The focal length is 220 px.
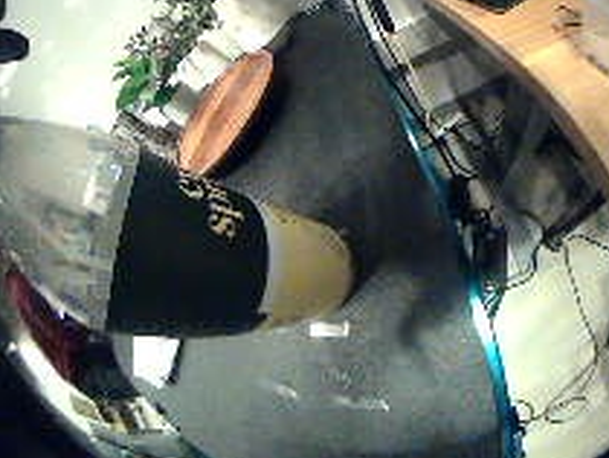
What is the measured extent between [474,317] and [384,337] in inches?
2.46

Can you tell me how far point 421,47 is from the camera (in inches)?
17.17

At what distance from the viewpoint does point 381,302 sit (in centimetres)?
15.6

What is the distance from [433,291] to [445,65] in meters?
0.823

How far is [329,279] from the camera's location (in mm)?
142

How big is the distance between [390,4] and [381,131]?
1.767ft

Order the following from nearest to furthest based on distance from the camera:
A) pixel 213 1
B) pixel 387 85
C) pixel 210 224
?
pixel 210 224 < pixel 387 85 < pixel 213 1

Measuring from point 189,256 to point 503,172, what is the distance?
0.692 meters

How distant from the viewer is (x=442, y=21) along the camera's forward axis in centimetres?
35.0

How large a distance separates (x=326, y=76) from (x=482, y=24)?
0.726 feet

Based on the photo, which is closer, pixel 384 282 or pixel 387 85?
pixel 384 282

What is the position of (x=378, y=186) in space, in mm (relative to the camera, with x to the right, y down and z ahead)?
(61, -33, 171)

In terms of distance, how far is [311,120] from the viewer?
23.6 centimetres

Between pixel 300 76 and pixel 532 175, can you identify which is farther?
pixel 532 175

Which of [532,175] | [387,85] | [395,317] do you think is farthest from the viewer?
[532,175]

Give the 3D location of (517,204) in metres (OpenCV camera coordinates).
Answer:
(0.788, -0.021, 0.587)

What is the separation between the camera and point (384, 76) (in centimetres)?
19.2

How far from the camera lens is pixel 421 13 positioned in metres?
0.343

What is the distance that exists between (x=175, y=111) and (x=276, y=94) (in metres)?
0.293

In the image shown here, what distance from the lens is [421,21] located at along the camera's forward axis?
35.3cm

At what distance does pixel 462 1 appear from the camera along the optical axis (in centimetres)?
13.0

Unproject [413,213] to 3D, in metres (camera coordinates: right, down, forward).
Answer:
(0.080, -0.008, 0.150)

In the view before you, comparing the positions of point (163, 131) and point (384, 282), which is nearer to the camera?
point (384, 282)
